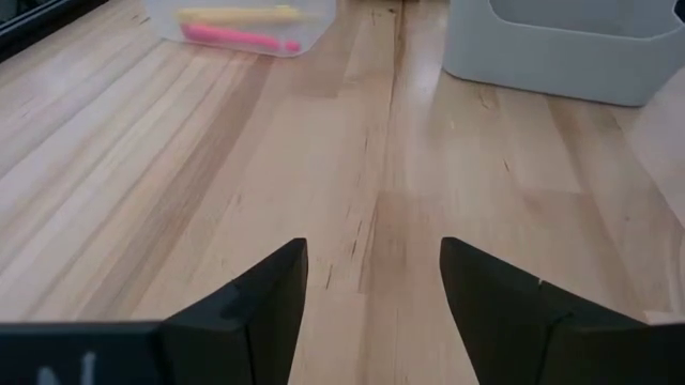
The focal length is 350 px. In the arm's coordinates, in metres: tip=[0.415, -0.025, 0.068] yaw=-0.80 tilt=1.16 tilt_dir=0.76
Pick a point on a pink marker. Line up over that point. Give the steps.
Pink marker: pixel (206, 33)
Spot straight below the gripper: (364, 349)
Offset right in the image: about -0.152 m
Offset up in the image: about 0.305 m
Image right, in the arm's axes = (cos(yaw), sin(yaw)) = (cos(-0.80), sin(-0.80)) = (0.697, -0.717)
Image up, in the arm's axes = (-sin(yaw), cos(yaw)) = (0.717, 0.697)
Move = offset right * image right + offset up * image up = -0.152 * (0.697, -0.717) + 0.305 * (0.717, 0.697) = (0.113, 0.322) m
Target = tip + move = (0.415, -0.025) + (0.113, 0.322) = (0.528, 0.297) m
Length of the move = sqrt(0.113^2 + 0.322^2) = 0.341 m
Lined up before moving (within 0.02 m)? 0.341 >= 0.02, so no
